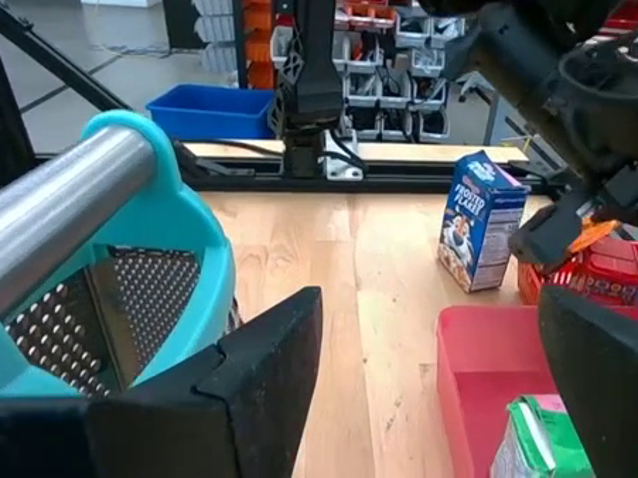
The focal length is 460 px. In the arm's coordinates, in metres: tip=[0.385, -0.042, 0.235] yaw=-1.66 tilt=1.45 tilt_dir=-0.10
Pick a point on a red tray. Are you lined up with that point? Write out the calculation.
Red tray: at (606, 267)
Where the gripper would land, going straight down: below the image
Error right in the image ≈ 0.188 m
Error up in the image ≈ 0.240 m
Image right, in the arm's axes = (cos(yaw), sin(yaw)) = (cos(-1.66), sin(-1.66)) = (-0.089, -0.996)
Image up, in the arm's axes = (-sin(yaw), cos(yaw)) = (0.996, -0.089)
Move = error right × image right + error up × image up = 0.188 × (-0.089, -0.996) + 0.240 × (0.996, -0.089) = (0.222, -0.209) m
Target = tip + move = (0.385, -0.042) + (0.222, -0.209) = (0.607, -0.251) m
Length of the move = √(0.222² + (-0.209)²) = 0.305 m
Lined up (within 0.02 m)? 0.305 ≥ 0.02, so no
